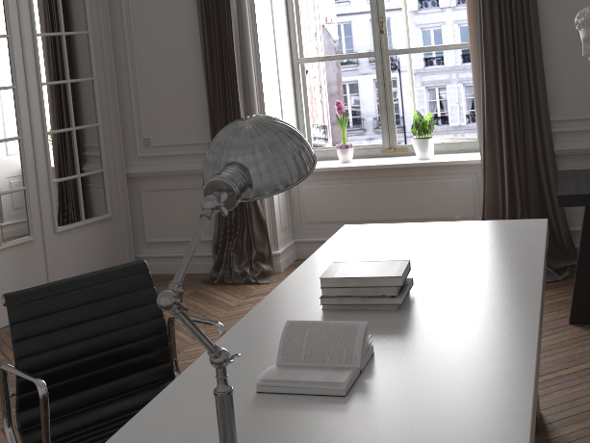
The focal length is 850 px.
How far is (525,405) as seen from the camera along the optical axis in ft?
6.30

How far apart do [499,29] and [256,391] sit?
3833mm

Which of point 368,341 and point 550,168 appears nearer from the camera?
point 368,341

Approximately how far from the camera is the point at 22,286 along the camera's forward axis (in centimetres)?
567

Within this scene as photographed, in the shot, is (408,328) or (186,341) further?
(186,341)

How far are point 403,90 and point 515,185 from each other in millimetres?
3926

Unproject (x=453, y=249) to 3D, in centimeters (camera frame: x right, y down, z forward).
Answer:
(61, 11, 330)

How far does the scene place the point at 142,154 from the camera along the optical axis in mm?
6368

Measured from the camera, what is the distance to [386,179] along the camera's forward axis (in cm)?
623

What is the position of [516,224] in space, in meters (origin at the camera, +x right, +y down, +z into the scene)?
(0.93, 0.01, 3.61)

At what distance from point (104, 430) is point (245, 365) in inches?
21.1

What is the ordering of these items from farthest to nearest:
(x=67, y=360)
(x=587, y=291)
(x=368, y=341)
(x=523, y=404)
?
1. (x=587, y=291)
2. (x=67, y=360)
3. (x=368, y=341)
4. (x=523, y=404)

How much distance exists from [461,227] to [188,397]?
1827 mm

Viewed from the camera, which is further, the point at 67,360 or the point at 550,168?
the point at 550,168

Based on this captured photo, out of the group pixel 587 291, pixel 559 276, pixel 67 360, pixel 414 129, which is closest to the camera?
pixel 67 360

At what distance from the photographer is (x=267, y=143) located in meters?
1.54

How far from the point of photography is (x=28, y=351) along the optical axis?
102 inches

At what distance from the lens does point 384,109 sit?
6.42 m

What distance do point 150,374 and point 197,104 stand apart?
3.57 m

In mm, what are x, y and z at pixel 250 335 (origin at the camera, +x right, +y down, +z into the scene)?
(-129, 327, 2560)

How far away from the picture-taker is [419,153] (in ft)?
20.3

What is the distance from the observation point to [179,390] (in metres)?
2.21

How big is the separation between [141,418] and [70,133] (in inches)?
165
